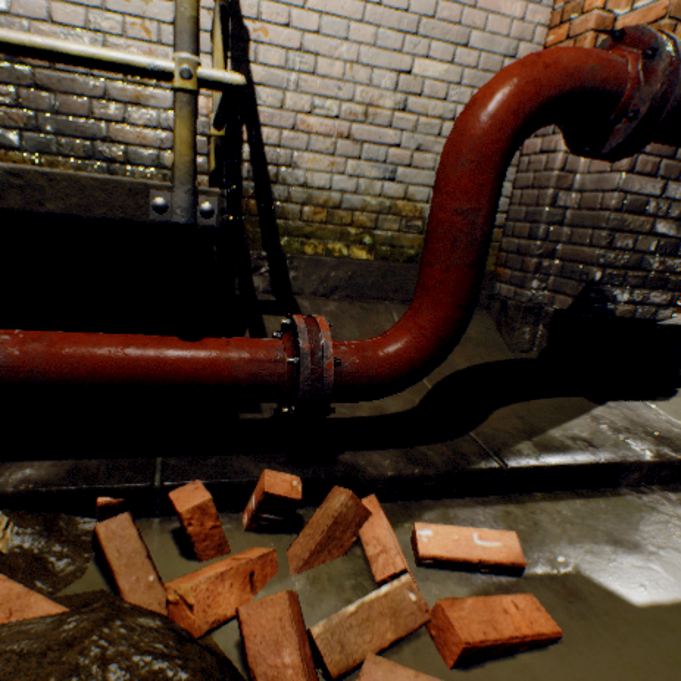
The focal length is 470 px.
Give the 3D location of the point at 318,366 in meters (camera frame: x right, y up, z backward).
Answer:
(-0.07, -0.09, -1.45)

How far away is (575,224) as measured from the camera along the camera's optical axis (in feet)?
9.00

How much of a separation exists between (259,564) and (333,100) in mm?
2368

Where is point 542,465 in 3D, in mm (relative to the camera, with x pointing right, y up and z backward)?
(784, -494, -1852)

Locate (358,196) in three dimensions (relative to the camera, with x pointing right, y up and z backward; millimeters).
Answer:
(96, 836, -2822)

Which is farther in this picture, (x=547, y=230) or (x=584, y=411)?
(x=547, y=230)

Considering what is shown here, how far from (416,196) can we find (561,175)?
786 millimetres

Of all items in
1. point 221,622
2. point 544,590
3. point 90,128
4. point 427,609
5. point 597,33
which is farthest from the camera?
point 597,33

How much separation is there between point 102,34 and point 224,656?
2615 mm

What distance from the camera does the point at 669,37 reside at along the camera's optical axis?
155cm

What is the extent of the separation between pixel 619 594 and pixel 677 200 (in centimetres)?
218

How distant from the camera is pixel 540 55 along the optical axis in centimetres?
152

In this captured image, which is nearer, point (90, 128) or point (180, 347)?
point (180, 347)

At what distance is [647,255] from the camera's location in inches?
106

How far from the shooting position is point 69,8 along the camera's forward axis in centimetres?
218

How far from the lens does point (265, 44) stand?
2.46 meters

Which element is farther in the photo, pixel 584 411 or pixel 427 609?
pixel 584 411

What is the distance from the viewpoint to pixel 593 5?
99.2 inches

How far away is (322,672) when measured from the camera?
3.25ft

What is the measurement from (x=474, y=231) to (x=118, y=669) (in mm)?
1461

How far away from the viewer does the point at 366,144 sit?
2.75 metres

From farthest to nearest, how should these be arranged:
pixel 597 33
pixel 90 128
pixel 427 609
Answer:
pixel 597 33
pixel 90 128
pixel 427 609

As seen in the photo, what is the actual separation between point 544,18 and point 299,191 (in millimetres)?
1713
